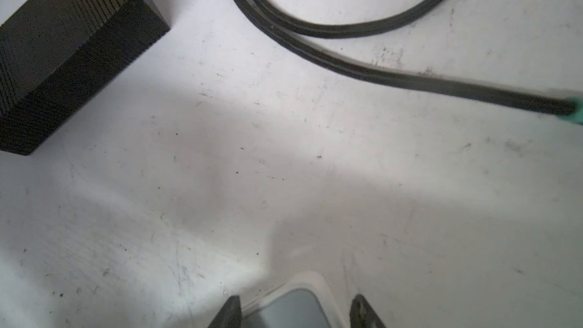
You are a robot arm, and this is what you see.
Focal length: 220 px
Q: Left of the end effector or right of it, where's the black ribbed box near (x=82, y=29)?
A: Easy: left.
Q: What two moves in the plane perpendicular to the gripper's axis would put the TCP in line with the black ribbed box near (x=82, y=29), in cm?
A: Shift 13.0 cm to the left and 10.3 cm up.
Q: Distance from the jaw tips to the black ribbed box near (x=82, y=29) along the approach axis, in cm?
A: About 10.1 cm along the axis.
